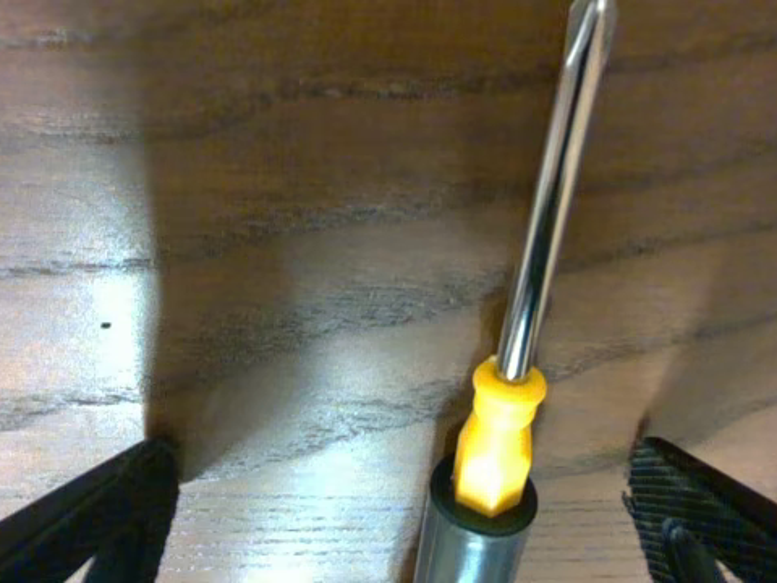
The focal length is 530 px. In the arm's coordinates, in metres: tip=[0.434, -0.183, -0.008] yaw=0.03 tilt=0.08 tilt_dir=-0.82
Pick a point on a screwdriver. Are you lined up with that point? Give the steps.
Screwdriver: pixel (479, 507)
Spot straight below the gripper: (396, 467)
Gap right in the picture ~ 0.013 m
Gap up in the picture ~ 0.007 m (measured parallel to the ground, though from here the point appears below the landing spot)
Picture right, in the arm's axes = (cos(yaw), sin(yaw)) = (cos(0.03), sin(0.03)) = (1.000, 0.030)
Picture up, in the arm's axes = (-sin(yaw), cos(yaw)) = (-0.030, 1.000)
Move = gap right * picture right + gap up * picture up = 0.013 * (1.000, 0.030) + 0.007 * (-0.030, 1.000) = (0.013, 0.007) m
Goal = tip + move = (0.434, -0.183) + (0.013, 0.007) = (0.447, -0.176) m
Distance to move = sqrt(0.013**2 + 0.007**2) = 0.015 m
Lined up (within 0.02 m)? 0.015 < 0.02, so yes
